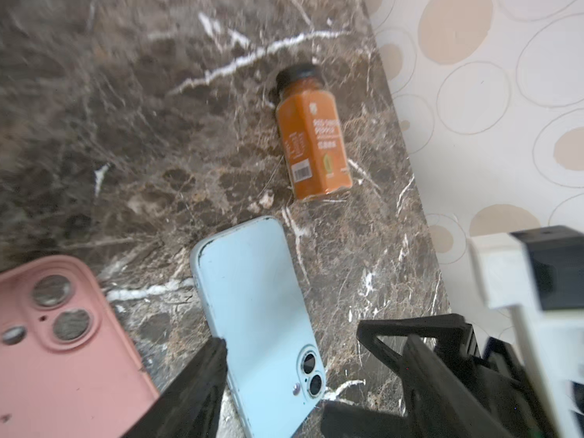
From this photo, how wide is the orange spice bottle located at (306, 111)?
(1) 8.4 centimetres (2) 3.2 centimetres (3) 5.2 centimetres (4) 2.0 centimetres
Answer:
3
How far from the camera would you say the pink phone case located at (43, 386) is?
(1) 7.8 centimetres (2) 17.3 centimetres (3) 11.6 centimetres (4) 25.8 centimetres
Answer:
3
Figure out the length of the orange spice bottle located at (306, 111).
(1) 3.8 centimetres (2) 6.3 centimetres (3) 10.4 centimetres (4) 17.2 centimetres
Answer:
3
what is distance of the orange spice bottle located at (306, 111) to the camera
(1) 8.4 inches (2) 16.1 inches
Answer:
1
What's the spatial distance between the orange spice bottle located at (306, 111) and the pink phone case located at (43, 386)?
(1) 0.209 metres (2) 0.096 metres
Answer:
1
